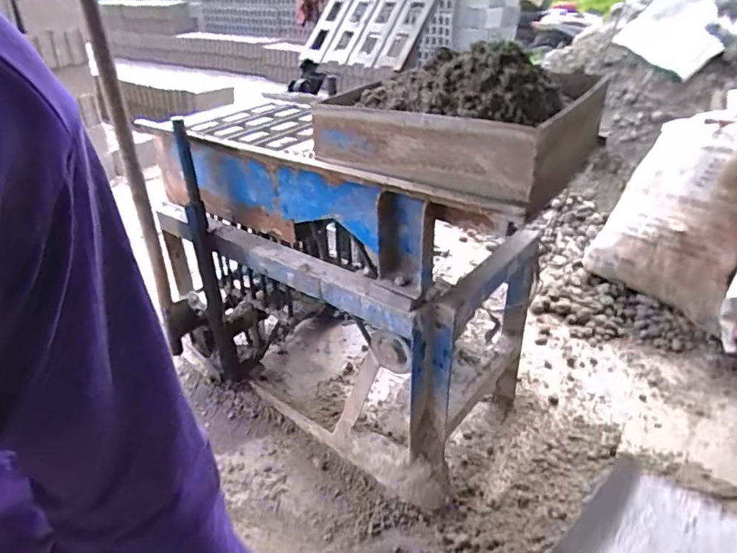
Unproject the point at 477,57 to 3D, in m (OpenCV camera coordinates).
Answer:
(0.199, -0.406, 0.944)

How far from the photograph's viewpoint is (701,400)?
1625 millimetres

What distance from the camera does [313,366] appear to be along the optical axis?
173.7 centimetres

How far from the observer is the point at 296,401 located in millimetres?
1553

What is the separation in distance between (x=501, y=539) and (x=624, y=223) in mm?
1435

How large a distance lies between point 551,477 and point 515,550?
0.275 meters

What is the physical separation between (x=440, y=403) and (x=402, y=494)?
0.330 m

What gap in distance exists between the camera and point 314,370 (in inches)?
67.89

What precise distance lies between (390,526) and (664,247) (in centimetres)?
143.1

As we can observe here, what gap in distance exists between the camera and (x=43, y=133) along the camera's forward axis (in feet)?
0.499

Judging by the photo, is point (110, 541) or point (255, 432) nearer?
point (110, 541)

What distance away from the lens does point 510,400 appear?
1.583 m

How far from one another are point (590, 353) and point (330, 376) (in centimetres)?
92.8

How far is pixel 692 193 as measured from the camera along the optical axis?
6.159 ft

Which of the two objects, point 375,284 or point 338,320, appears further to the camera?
point 338,320

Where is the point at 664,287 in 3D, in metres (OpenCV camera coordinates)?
(1.086, 0.042, 1.924)

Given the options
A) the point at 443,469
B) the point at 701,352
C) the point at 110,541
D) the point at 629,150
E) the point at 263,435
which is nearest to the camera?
the point at 110,541

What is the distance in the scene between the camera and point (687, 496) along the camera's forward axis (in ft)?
2.021

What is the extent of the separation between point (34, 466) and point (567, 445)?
1.464 m

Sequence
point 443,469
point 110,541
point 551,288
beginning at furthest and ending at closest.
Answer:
1. point 551,288
2. point 443,469
3. point 110,541

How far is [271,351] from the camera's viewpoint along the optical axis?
1792mm

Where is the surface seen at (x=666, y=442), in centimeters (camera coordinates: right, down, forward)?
(84.7, 47.5, 149.0)

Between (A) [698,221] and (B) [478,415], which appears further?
(A) [698,221]
